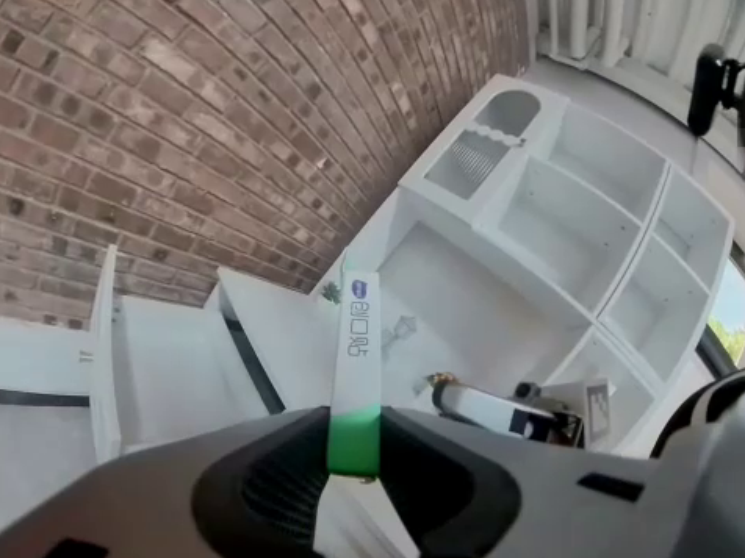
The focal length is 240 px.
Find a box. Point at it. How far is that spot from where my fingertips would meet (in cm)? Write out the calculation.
Where the fingertips would meet: pixel (366, 403), depth ≈ 11.0 cm
Box: pixel (356, 347), depth ≈ 10.9 cm
Ahead = object depth − fingertip depth = 10.9 − 11.0 = -0.1 cm
Right of the fingertips ≈ -0.5 cm
Down from the fingertips ≈ -2.8 cm
Distance = √(ahead² + right² + down²) = √((-0.1)² + (-0.5)² + (-2.8)²) = 2.8 cm
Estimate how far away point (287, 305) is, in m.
0.658
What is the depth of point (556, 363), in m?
0.475
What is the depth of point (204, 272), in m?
0.653
